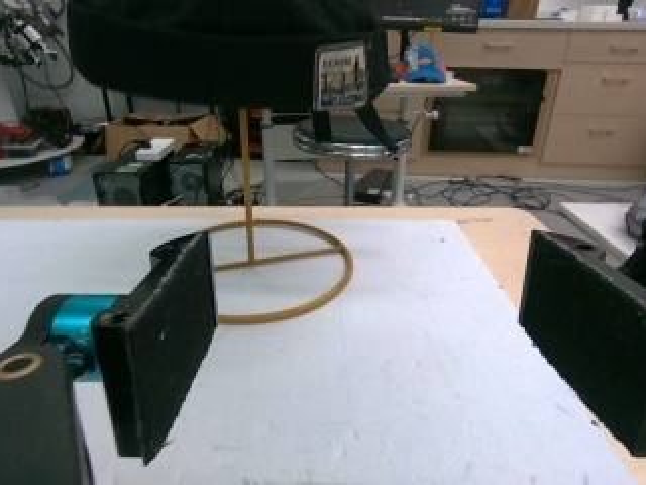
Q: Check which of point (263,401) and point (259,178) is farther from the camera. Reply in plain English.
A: The more distant is point (259,178).
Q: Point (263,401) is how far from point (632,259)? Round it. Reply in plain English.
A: Roughly 114 cm.
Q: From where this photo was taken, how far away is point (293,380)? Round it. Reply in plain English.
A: 24 cm from the camera.
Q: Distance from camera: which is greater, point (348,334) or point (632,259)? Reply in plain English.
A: It's point (632,259).
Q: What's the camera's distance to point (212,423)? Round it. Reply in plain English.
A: Around 22 cm.
